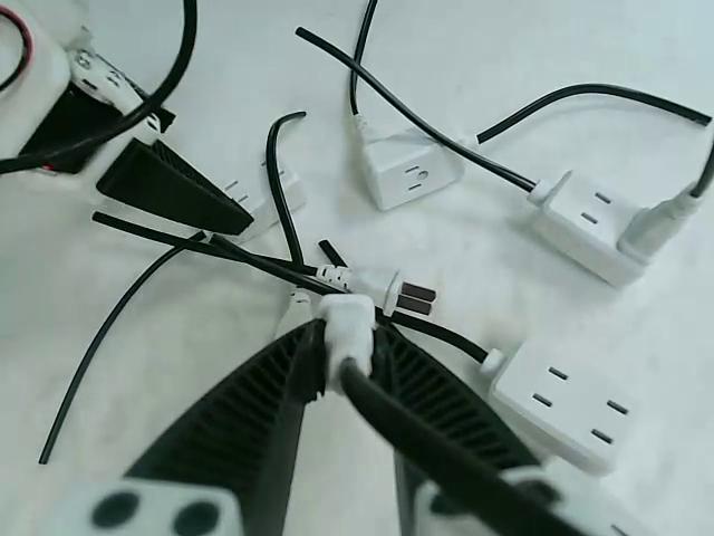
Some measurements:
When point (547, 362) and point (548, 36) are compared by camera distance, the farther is point (548, 36).
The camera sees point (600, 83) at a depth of 270 mm.
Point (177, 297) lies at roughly 256 mm from the camera.
